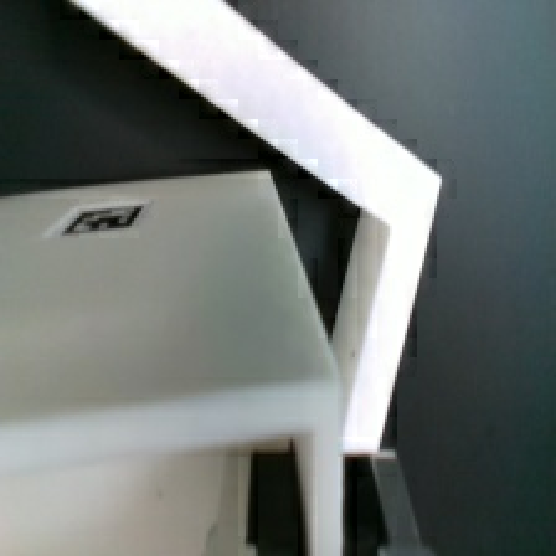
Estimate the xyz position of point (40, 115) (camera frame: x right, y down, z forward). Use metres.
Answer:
(-0.097, -0.036, 0.159)

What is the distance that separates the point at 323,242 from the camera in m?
0.20

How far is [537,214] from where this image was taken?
0.23 meters

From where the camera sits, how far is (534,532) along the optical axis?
0.899 ft

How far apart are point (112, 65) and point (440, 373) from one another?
7.68 inches

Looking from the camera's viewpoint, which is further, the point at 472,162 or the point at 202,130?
the point at 472,162

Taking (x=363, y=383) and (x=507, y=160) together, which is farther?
(x=507, y=160)

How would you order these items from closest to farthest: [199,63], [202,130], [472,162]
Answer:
[199,63], [202,130], [472,162]

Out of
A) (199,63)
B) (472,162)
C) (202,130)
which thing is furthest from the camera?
(472,162)

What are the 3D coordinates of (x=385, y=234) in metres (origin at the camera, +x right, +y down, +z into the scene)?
(0.047, -0.010, 0.177)

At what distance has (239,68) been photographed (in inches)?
5.77

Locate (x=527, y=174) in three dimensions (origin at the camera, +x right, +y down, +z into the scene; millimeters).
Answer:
(142, -32, 228)

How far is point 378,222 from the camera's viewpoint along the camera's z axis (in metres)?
0.18

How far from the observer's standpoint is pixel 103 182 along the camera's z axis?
0.17 m

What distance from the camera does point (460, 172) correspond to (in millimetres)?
215

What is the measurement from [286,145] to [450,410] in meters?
0.15

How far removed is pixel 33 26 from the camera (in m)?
0.15

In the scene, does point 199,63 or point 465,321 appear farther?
point 465,321

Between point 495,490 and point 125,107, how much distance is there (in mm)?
255

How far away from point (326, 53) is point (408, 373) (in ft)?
0.37

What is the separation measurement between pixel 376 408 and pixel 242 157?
3.59 inches

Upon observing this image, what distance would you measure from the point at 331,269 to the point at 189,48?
0.10 meters

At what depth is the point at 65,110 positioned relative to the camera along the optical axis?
161 mm
